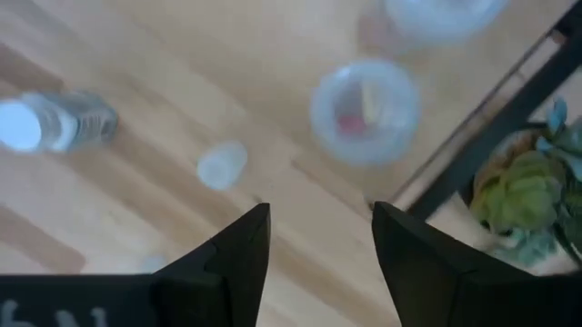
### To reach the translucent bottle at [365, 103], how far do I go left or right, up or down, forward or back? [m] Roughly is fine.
0.06 m to the right, 0.01 m up, 0.20 m forward.

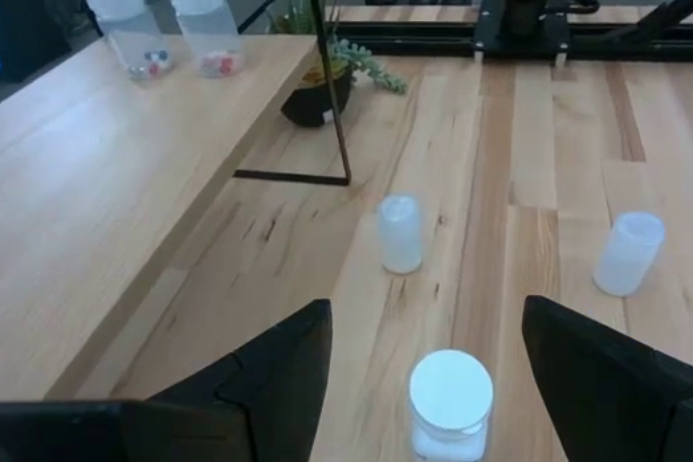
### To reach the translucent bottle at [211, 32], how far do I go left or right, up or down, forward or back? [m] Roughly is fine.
0.13 m to the left, 0.09 m up, 0.22 m forward.

